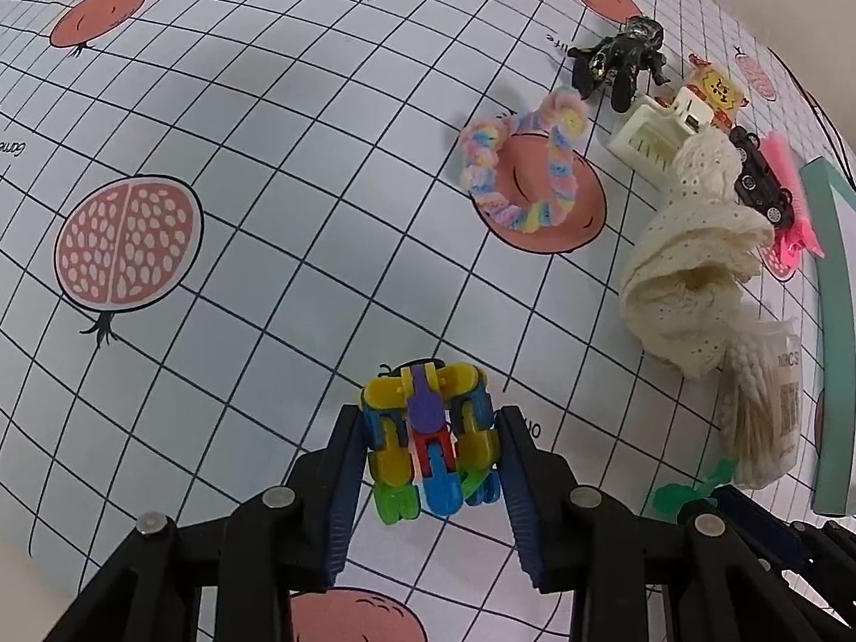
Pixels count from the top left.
Question: Excluding the object nearer the right edge of the view, which one remains, the cream plastic toy at (654, 130) or the multicoloured plastic block toy at (407, 403)?
Answer: the multicoloured plastic block toy

Question: To reach the multicoloured plastic block toy at (407, 403) starting at the cream plastic toy at (654, 130), which would be the wrong way to move in the image, right or left?
Answer: right

